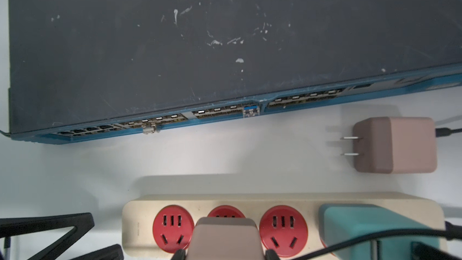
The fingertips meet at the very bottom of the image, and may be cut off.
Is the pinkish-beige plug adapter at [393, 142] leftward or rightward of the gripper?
Pretty sure it's right.

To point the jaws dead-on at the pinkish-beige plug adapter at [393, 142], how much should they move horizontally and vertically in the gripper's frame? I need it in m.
Go 0.127 meters to the right and 0.033 meters up.

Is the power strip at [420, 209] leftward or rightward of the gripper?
Pretty sure it's right.

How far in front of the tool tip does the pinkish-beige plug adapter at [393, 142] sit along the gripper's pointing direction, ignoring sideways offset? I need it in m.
That'd be 0.067 meters.

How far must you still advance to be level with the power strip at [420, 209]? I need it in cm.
4.2 centimeters.

